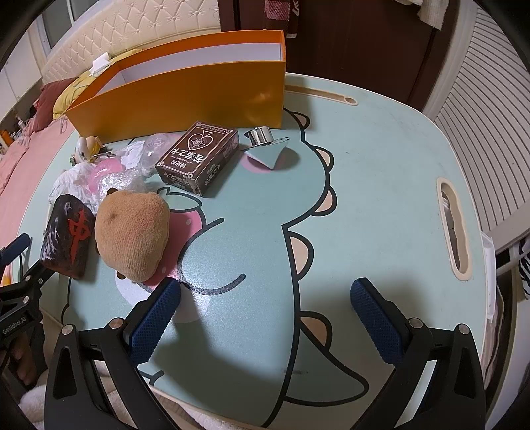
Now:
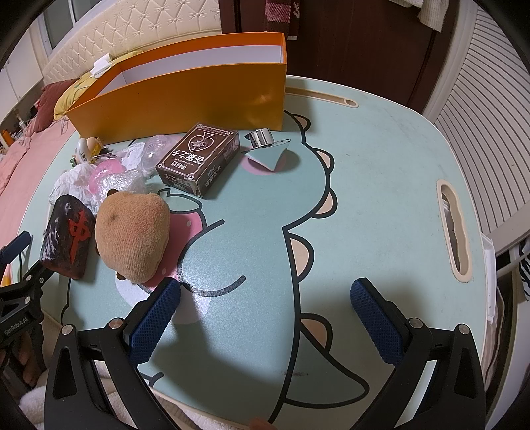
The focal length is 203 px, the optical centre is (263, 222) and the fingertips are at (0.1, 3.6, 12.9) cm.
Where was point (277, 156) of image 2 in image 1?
[276, 154]
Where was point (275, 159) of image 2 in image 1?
[275, 157]
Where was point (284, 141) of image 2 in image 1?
[284, 139]
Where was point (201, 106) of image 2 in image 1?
[200, 104]
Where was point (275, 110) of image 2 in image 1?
[275, 108]
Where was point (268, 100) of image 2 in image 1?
[268, 98]
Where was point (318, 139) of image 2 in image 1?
[317, 137]
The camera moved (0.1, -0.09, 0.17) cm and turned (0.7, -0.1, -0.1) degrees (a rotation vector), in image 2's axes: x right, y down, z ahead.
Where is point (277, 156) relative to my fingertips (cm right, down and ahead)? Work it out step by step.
Match in image 1: (276, 154)
Lens distortion: small
With the camera's turn undone = (276, 154) rotated by (-0.7, 0.1, 0.1) degrees = (276, 157)
Disparity in x = 276 - 277 = -1 px, too small to triangulate
Depth by eye ~ 13.7 cm
Right of the camera ~ 1.0 cm
Down from the camera ~ -4.6 cm
From the fingertips = (right, down, depth) - fingertips = (1.0, -4.6, 13.7) - (0.1, 3.6, 12.9) = (0.9, -8.2, 0.8) cm
Is that point where the fingertips would close? no
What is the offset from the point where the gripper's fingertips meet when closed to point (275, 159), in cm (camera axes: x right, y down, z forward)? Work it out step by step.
Match in image 1: (275, 157)
Lens distortion: small
With the camera's turn undone = (275, 157) rotated by (-0.7, 0.1, 0.1) degrees = (275, 160)
Disparity in y = 160 - 159 = 1 px, too small to triangulate
Depth by eye ~ 13.9 cm
Right of the camera ~ 0.9 cm
Down from the camera ~ -4.5 cm
From the fingertips = (right, down, depth) - fingertips = (0.9, -4.5, 13.9) - (0.1, 3.6, 12.9) = (0.8, -8.1, 1.0) cm
Is that point where the fingertips would close? no
